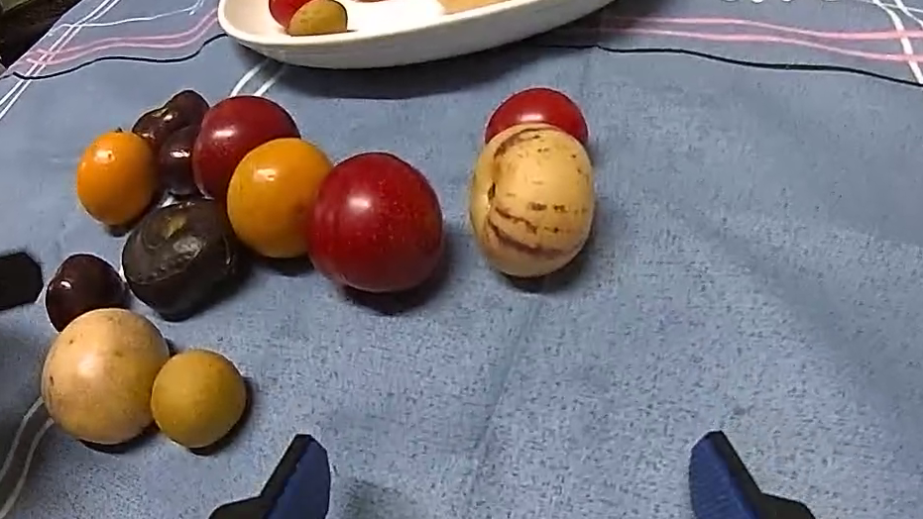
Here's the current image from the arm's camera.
To reach the glossy red fruit seen at (376, 223) starting at the tan round fruit seen at (104, 374), which would be the wrong way to move in the image, left or right?
Answer:
left
To reach the dark purple fruit seen at (178, 255) from the image centre, should the gripper move away from or towards the image's right edge?
Answer:
away from
With 12 o'clock as straight ahead, which is closer to the direction of the orange round fruit seen at (278, 194) for a viewer at the camera looking where it looks: 3 o'clock or 9 o'clock?
Answer:
9 o'clock
After swapping the positions of the dark purple fruit seen at (178, 255) and the pale streaked oval fruit seen at (531, 202) in an editor, which side of the pale streaked oval fruit seen at (531, 202) is the dark purple fruit seen at (178, 255) on, left or right?
Answer:
right
